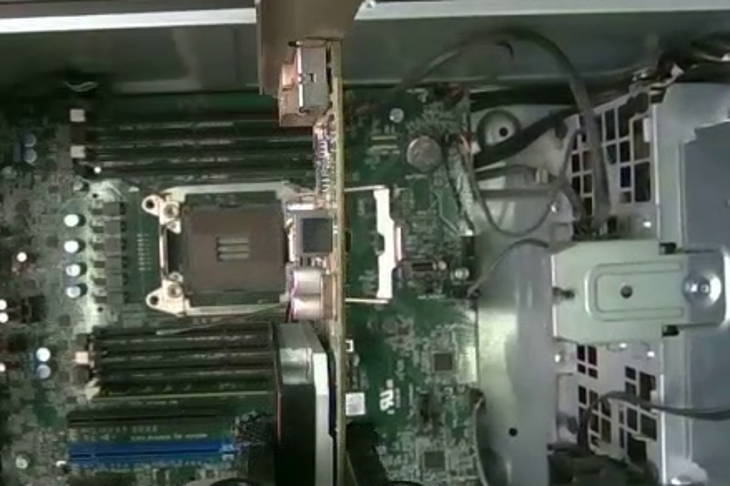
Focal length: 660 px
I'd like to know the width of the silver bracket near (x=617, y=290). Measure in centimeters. 4.7
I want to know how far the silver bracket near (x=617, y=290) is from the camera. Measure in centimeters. 30.9
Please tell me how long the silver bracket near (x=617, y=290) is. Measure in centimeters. 8.4
